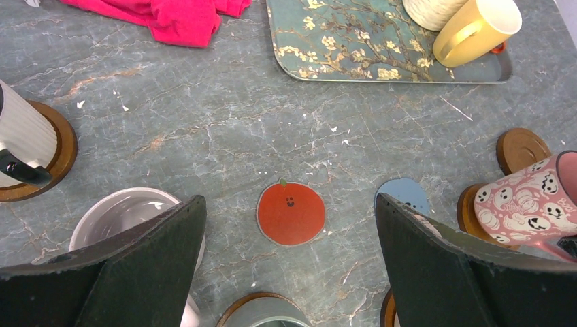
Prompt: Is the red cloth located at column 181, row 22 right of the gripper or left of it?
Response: Left.

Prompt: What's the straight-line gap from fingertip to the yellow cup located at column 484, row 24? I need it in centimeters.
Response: Roughly 42.5cm.

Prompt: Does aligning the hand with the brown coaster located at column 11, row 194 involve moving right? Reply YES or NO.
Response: NO.

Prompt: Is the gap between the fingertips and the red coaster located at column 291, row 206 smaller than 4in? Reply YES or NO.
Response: NO.

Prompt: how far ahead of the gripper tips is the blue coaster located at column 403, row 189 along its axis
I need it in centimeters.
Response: Roughly 15.5cm.

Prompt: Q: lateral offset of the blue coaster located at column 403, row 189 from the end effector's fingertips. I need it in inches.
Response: Right: 6.3in.

